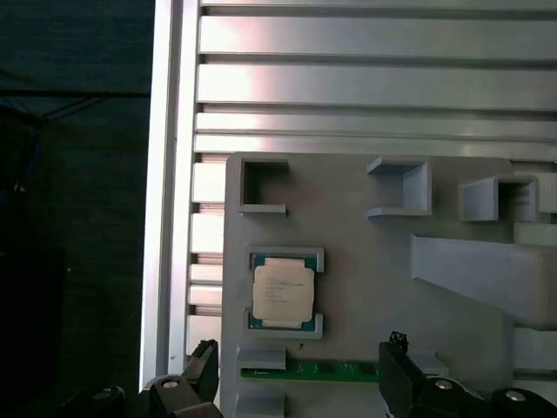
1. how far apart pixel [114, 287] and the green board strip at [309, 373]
41.1 in
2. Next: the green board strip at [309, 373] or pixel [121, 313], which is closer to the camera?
The green board strip at [309, 373]
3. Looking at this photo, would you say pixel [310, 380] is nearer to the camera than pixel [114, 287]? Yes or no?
Yes
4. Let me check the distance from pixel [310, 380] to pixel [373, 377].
1.7 in
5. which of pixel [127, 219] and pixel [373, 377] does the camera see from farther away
Pixel [127, 219]
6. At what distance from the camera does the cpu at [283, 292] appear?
9.6 in
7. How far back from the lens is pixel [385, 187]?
10.2 in
